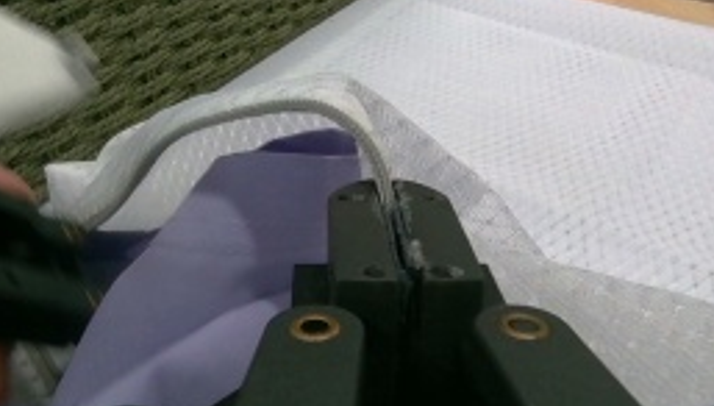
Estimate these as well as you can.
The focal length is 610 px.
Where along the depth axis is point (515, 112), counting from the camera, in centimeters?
Approximately 31 cm.
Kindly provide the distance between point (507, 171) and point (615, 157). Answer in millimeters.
They're about 52 mm apart.
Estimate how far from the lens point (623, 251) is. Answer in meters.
0.24 m or so.
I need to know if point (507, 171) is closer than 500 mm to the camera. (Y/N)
Y
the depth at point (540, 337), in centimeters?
7 cm or so.
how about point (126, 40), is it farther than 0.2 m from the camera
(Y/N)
Y
